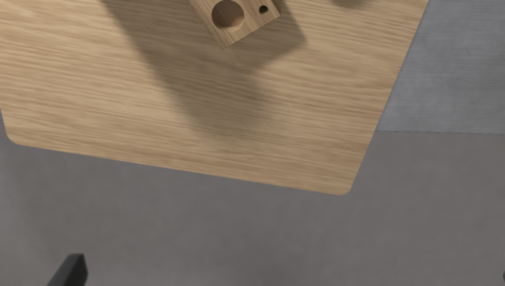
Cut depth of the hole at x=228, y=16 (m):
0.013
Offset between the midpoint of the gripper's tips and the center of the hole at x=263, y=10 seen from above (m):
0.051
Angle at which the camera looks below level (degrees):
53
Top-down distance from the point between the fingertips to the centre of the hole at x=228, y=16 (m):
0.075
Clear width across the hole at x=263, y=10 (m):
0.009
